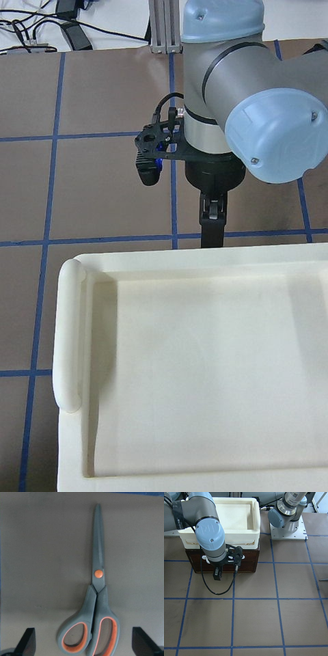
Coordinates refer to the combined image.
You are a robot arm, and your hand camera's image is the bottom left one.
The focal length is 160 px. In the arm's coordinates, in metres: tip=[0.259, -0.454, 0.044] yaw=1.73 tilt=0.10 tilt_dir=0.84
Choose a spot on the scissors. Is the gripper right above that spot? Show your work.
Scissors: at (96, 604)
Where the gripper would land: (78, 614)
Offset right in the picture ≈ 0.024 m
Offset up in the picture ≈ 0.012 m
Picture right, in the arm's axes = (cos(yaw), sin(yaw)) = (cos(1.73), sin(1.73)) = (-0.159, 0.987)
Picture up, in the arm's axes = (-sin(yaw), cos(yaw)) = (-0.987, -0.159)
Move = offset right × picture right + offset up × picture up = 0.024 × (-0.159, 0.987) + 0.012 × (-0.987, -0.159) = (-0.016, 0.022) m
Goal = tip + move = (0.259, -0.454) + (-0.016, 0.022) = (0.243, -0.432) m
Length of the move = √((-0.016)² + 0.022²) = 0.027 m
Lined up (within 0.02 m)? 0.027 ≥ 0.02, so no
